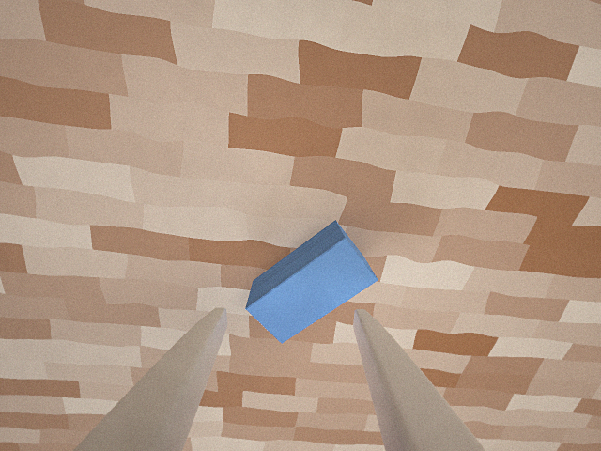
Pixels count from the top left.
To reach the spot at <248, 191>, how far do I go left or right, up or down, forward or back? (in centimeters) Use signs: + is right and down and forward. -3.1, -5.0, 6.7
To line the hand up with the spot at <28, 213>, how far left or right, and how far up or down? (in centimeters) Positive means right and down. -18.1, -3.6
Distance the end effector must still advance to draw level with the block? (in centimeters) 3.2
